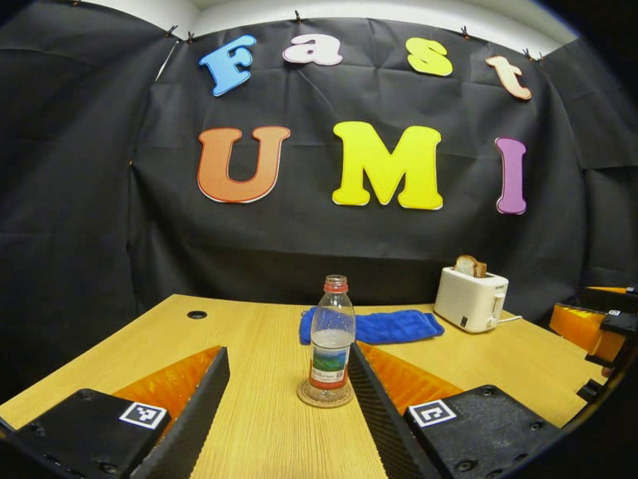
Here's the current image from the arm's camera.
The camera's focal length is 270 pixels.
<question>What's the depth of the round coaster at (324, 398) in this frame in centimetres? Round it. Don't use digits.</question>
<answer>thirty centimetres</answer>
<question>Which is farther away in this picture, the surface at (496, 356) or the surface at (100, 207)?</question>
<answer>the surface at (100, 207)</answer>
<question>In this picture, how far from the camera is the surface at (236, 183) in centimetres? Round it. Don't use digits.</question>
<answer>seventy centimetres</answer>
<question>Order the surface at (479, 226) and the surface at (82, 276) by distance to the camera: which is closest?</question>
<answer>the surface at (82, 276)</answer>
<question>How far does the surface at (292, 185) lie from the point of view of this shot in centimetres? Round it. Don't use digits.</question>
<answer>seventy centimetres</answer>
